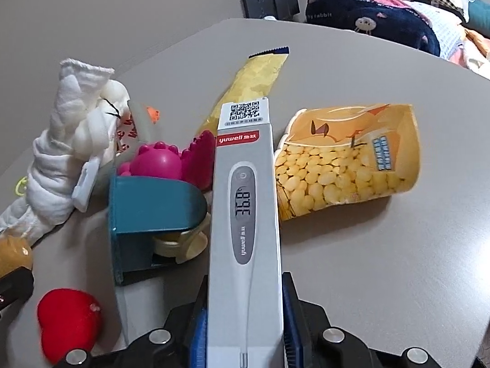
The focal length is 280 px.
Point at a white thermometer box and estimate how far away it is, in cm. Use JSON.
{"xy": [246, 189], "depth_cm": 10.9}
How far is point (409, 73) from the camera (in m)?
0.23
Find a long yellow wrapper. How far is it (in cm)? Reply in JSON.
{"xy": [251, 84], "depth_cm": 21.4}
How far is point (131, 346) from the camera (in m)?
0.07
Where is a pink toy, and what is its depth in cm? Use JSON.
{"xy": [159, 162], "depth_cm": 15.3}
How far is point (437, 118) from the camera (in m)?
0.19
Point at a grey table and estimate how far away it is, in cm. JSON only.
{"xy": [406, 271], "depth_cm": 12.6}
